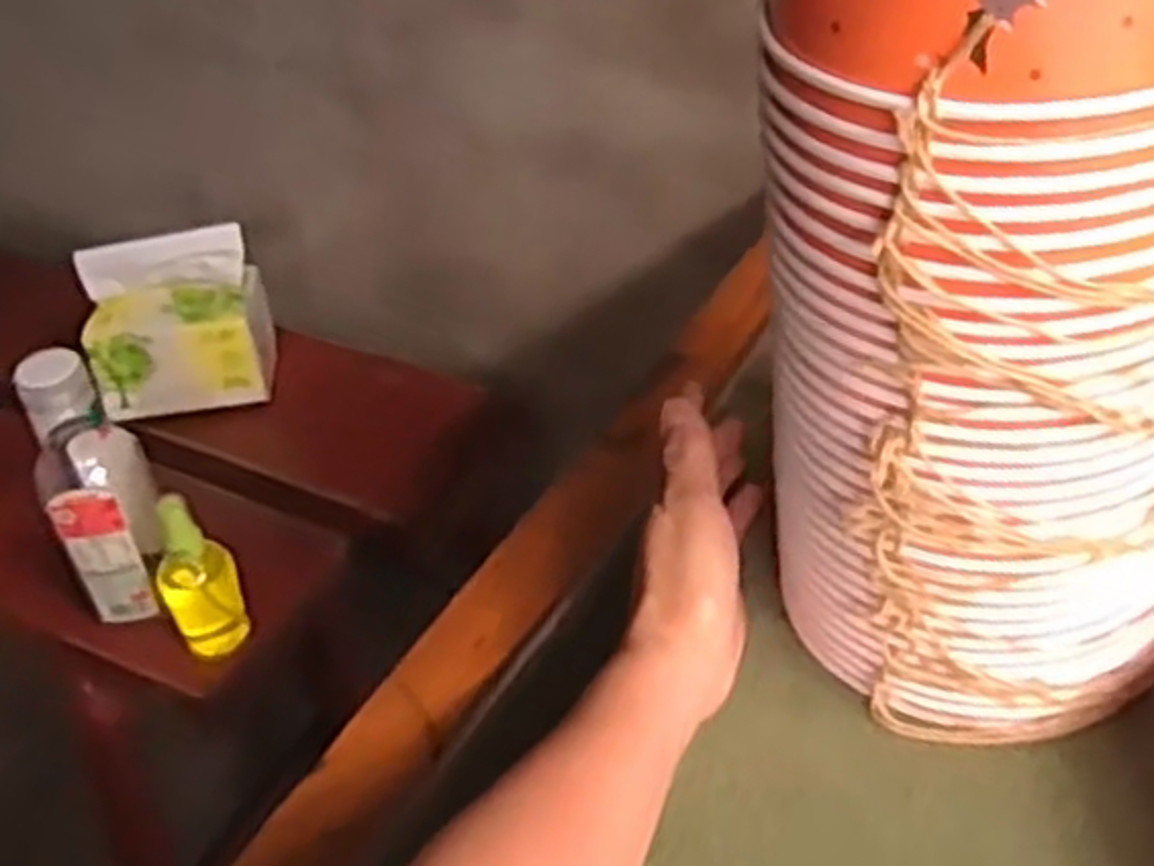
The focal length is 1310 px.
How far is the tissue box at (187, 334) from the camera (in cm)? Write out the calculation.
Endpoints: (81, 343), (269, 308)
Real size ≈ 15.5 cm
Size in pixels = √((269 - 81)² + (343 - 308)²) = 191 px
Distance = focal length × real size / size in pixels = 1310 × 15.5 / 191 = 106.3 cm
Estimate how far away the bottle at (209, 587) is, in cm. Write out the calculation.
Endpoints: (174, 493), (218, 659)
Real size ≈ 11.2 cm
Size in pixels = √((218 - 174)² + (659 - 493)²) = 172 px
Distance = focal length × real size / size in pixels = 1310 × 11.2 / 172 = 85.3 cm
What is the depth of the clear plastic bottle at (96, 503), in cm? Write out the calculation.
Endpoints: (54, 347), (134, 623)
Real size ≈ 19.0 cm
Size in pixels = √((134 - 54)² + (623 - 347)²) = 287 px
Distance = focal length × real size / size in pixels = 1310 × 19.0 / 287 = 86.7 cm
